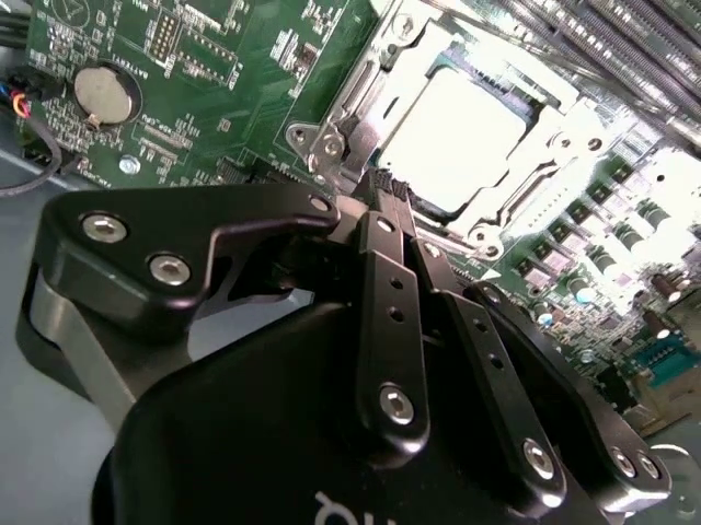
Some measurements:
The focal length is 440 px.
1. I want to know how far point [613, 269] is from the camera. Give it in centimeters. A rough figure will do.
The depth is 18 cm.
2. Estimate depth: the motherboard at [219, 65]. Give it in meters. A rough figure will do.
I'd estimate 0.15 m.
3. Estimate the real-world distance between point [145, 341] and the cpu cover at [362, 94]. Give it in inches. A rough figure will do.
Roughly 4 in in a straight line.
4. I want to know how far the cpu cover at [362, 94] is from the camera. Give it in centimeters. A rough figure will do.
Approximately 15 cm.
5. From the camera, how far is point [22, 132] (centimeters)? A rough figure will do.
17 cm.
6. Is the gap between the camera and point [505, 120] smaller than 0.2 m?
Yes.
